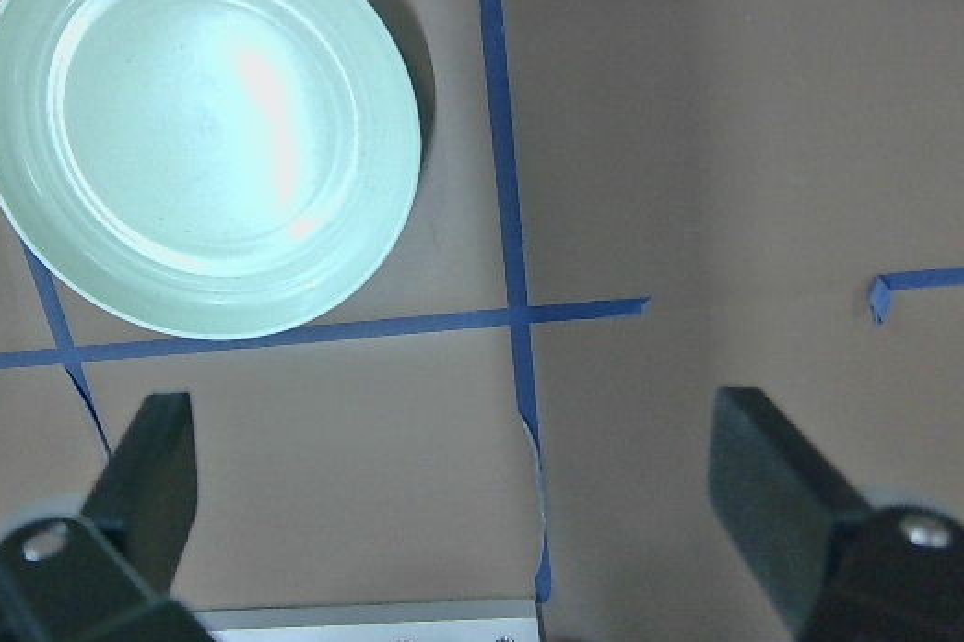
1. Find the distance between the pale mint plate at (x=199, y=118) and the camera. Answer in cm.
39.1 centimeters
2. How much lateral travel brings the tool tip in line with the pale mint plate at (x=199, y=118), in cm?
left by 10.2 centimeters
3. quick one: wrist camera frame, up or down for the fingers to point at the pale mint plate at (x=199, y=118)
up
